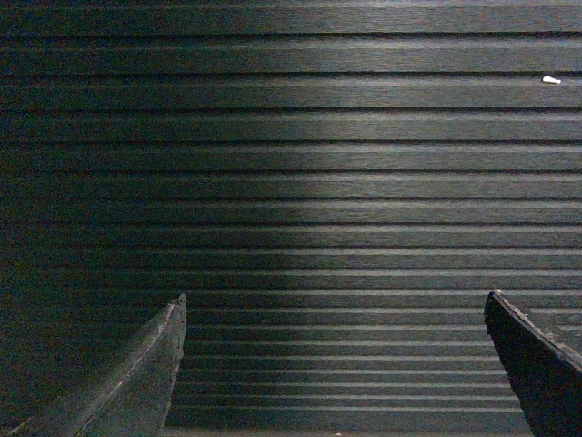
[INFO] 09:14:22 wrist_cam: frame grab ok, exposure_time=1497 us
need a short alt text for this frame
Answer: Open gripper facing a dark slatted surface
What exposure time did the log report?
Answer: 1497 us
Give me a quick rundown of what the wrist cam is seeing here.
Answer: A dark, ridged surface fills nearly the whole view, with its left side in deeper shadow. Two dark, worn-looking gripper fingers come in from the lower left and lower right corners. There's a tiny white speck near the upper right, and nothing is held between the fingers.
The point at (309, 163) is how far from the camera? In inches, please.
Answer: 10.9 inches
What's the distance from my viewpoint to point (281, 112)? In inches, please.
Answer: 10.2 inches
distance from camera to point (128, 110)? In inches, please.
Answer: 10.2 inches
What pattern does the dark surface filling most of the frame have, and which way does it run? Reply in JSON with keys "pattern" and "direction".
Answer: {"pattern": "parallel ridges or slats", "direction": "horizontal"}
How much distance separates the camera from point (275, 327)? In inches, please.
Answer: 14.1 inches
